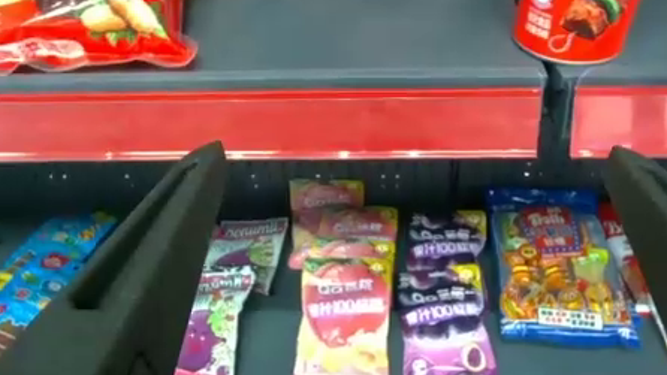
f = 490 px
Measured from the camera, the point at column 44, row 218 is 82cm away.
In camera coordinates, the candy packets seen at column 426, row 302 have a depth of 61cm.
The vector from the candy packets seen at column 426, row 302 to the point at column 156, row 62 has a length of 45cm.
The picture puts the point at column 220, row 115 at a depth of 28cm.
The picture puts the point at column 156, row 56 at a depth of 29cm.
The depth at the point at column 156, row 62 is 29cm.
